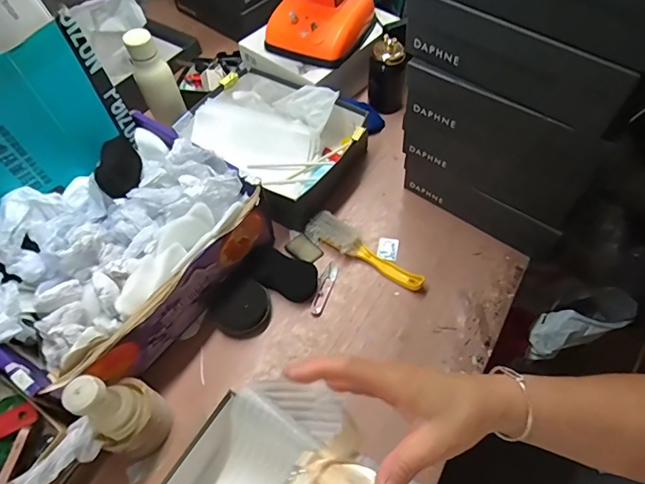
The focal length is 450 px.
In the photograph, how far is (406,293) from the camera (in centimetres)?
74.7

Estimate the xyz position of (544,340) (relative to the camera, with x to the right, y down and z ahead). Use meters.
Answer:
(0.412, 0.183, 0.800)

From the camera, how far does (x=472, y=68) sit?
0.58 meters

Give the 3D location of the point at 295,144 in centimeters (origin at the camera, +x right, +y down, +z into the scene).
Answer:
(-5.2, -19.2, 88.6)

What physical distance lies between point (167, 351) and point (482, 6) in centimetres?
65.3

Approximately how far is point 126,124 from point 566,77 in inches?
26.72

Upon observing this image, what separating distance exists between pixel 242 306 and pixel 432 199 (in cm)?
39.7

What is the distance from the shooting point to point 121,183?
2.274 ft

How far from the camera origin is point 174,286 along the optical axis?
0.63 m

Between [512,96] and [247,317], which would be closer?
[512,96]

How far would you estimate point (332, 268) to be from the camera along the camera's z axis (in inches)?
30.87

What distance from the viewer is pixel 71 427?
1.869 feet

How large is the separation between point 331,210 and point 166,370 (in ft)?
1.25

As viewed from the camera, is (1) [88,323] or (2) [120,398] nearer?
(2) [120,398]

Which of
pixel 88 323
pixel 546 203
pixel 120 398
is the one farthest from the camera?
pixel 546 203

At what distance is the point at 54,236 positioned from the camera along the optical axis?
0.65 m

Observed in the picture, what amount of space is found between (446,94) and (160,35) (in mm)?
837

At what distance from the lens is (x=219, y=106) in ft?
2.93

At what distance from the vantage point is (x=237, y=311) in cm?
72.1

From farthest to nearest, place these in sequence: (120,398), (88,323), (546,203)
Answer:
(546,203) > (88,323) > (120,398)

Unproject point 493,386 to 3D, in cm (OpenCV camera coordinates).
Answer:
(13.1, 11.1, 33.5)

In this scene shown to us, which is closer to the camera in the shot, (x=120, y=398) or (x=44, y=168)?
(x=120, y=398)

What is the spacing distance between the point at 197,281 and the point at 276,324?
0.481 feet
